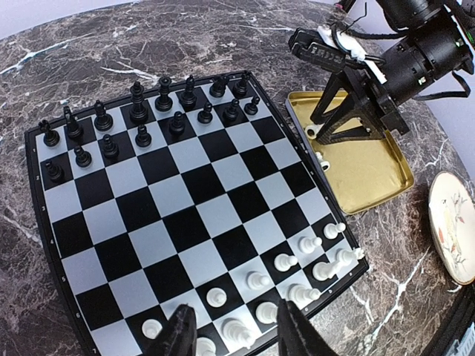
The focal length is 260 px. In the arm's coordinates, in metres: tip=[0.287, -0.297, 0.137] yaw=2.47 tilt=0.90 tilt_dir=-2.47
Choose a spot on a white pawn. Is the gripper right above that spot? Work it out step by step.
White pawn: at (284, 261)
Going straight down, the gripper lands at: (196, 303)
Gap right in the image ≈ 0.070 m
Gap up in the image ≈ 0.035 m
Image right, in the arm's axes = (cos(yaw), sin(yaw)) = (cos(2.47), sin(2.47)) = (-0.783, 0.622)
Image up, in the arm's axes = (-sin(yaw), cos(yaw)) = (-0.622, -0.783)
Move = gap right × image right + gap up × image up = 0.070 × (-0.783, 0.622) + 0.035 × (-0.622, -0.783) = (-0.077, 0.016) m
New position = tip + move = (0.287, -0.297) + (-0.077, 0.016) = (0.210, -0.281) m
Distance to move = √((-0.077)² + 0.016²) = 0.079 m
Lined up (within 0.02 m)? 0.079 ≥ 0.02, so no
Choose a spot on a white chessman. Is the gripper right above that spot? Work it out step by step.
White chessman: at (236, 333)
Going straight down, the gripper lands at: (196, 303)
Gap right in the image ≈ 0.029 m
Gap up in the image ≈ -0.025 m
Image right, in the arm's axes = (cos(yaw), sin(yaw)) = (cos(2.47), sin(2.47)) = (-0.783, 0.622)
Image up, in the arm's axes = (-sin(yaw), cos(yaw)) = (-0.622, -0.783)
Move = gap right × image right + gap up × image up = 0.029 × (-0.783, 0.622) + (-0.025) × (-0.622, -0.783) = (-0.007, 0.038) m
New position = tip + move = (0.287, -0.297) + (-0.007, 0.038) = (0.280, -0.259) m
Distance to move = √((-0.007)² + 0.038²) = 0.039 m
Lined up (within 0.02 m)? 0.039 ≥ 0.02, so no
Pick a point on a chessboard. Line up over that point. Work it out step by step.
Chessboard: at (179, 193)
Going straight down, the gripper lands at: (196, 303)
Gap right in the image ≈ -0.021 m
Gap up in the image ≈ 0.094 m
Image right, in the arm's axes = (cos(yaw), sin(yaw)) = (cos(2.47), sin(2.47)) = (-0.783, 0.622)
Image up, in the arm's axes = (-sin(yaw), cos(yaw)) = (-0.622, -0.783)
Move = gap right × image right + gap up × image up = -0.021 × (-0.783, 0.622) + 0.094 × (-0.622, -0.783) = (-0.042, -0.087) m
New position = tip + move = (0.287, -0.297) + (-0.042, -0.087) = (0.245, -0.384) m
Distance to move = √((-0.042)² + (-0.087)²) = 0.097 m
Lined up to begin with (within 0.02 m)? 0.097 ≥ 0.02, so no
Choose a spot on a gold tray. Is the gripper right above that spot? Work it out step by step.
Gold tray: at (368, 173)
Going straight down, the gripper lands at: (196, 303)
Gap right in the image ≈ 0.223 m
Gap up in the image ≈ 0.149 m
Image right, in the arm's axes = (cos(yaw), sin(yaw)) = (cos(2.47), sin(2.47)) = (-0.783, 0.622)
Image up, in the arm's axes = (-sin(yaw), cos(yaw)) = (-0.622, -0.783)
Move = gap right × image right + gap up × image up = 0.223 × (-0.783, 0.622) + 0.149 × (-0.622, -0.783) = (-0.267, 0.022) m
New position = tip + move = (0.287, -0.297) + (-0.267, 0.022) = (0.020, -0.275) m
Distance to move = √((-0.267)² + 0.022²) = 0.268 m
Lined up (within 0.02 m)? 0.268 ≥ 0.02, so no
